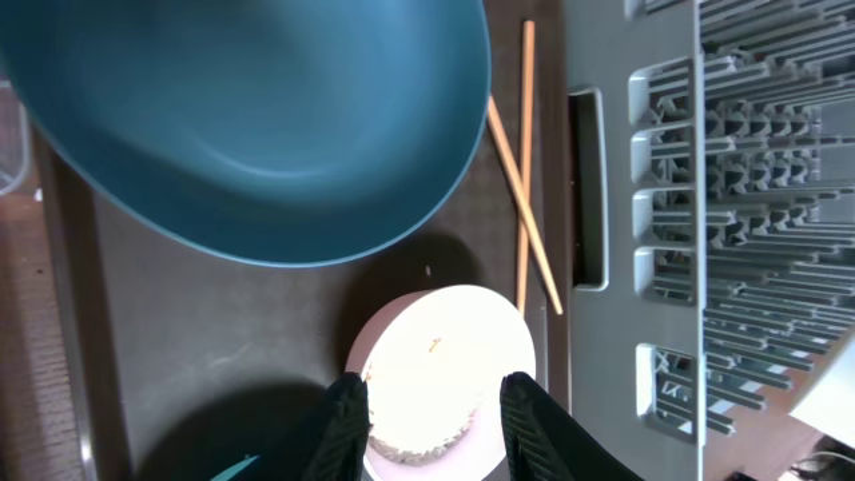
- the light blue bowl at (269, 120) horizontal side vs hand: left
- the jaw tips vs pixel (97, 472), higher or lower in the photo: higher
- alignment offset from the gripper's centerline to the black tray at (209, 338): left 0.109 m; down 0.065 m
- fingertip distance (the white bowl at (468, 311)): 0.173 m
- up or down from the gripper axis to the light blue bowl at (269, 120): up
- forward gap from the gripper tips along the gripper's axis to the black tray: 0.100 m
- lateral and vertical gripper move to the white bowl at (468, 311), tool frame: right 0.023 m; down 0.084 m
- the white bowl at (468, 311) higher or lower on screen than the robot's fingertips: higher
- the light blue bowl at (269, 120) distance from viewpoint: 0.222 m
